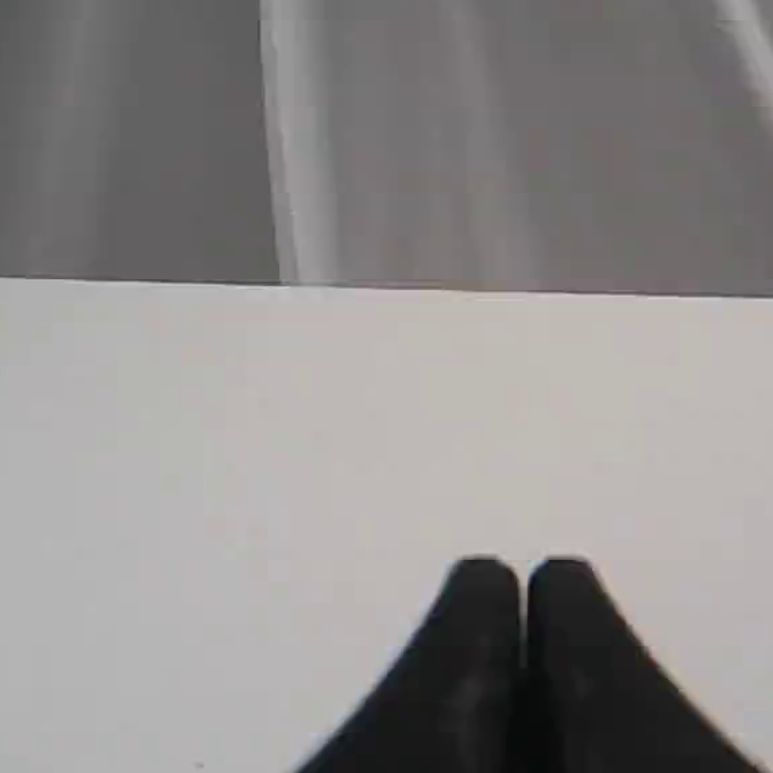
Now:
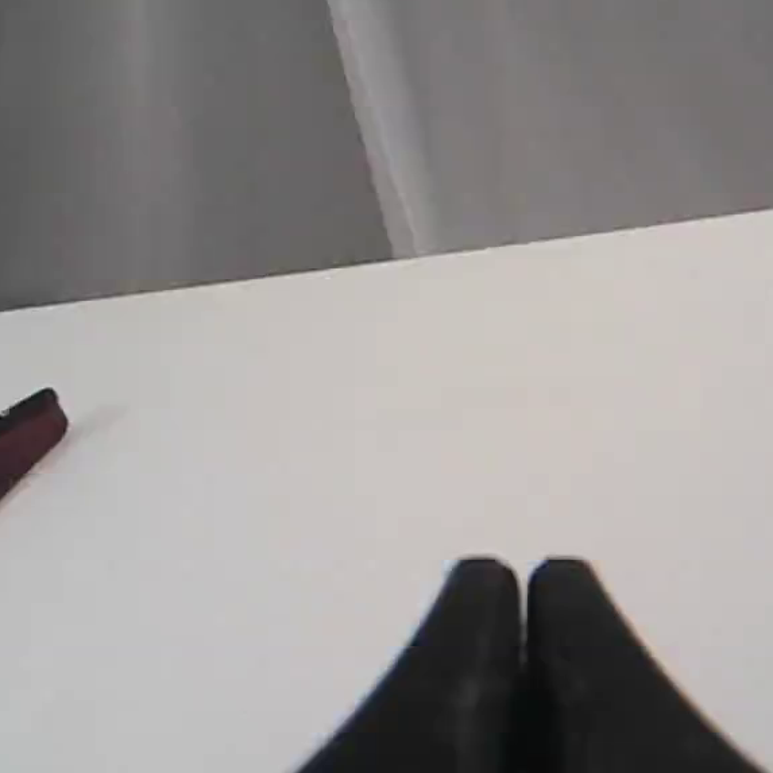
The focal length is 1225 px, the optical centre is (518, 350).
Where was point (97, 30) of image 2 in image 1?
[25, 82]
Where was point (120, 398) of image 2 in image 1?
out of view
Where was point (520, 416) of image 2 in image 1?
[399, 427]
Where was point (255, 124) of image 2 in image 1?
[168, 201]
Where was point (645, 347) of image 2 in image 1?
[536, 387]
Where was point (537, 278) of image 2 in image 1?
[436, 317]
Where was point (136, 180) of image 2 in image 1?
[33, 238]
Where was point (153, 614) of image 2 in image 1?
out of view
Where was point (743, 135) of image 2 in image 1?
[648, 291]
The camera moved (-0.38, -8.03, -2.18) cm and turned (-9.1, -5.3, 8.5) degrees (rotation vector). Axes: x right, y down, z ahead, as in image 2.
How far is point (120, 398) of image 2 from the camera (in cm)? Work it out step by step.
Match in image 1: out of view, so can't triangulate
Depth ~ 62.9 cm
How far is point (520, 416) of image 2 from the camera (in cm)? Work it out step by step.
Match in image 1: (399, 427)
Lens distortion: small
Without the rotation = (399, 427) rotated by (9.1, 5.3, -8.5) degrees = (511, 241)
Parallax in y = 241 - 416 = -175 px
Pixels from centre = 241 - 350 = -109 px
Depth = (focal length * move down - pixels from centre * move ahead) / parallax = (1225 * (-8.03) - (-109) * (-2.18)) / (-175) = (-9836.75 - 237.62) / (-175) = -10074.37 / (-175) = 57.6 cm
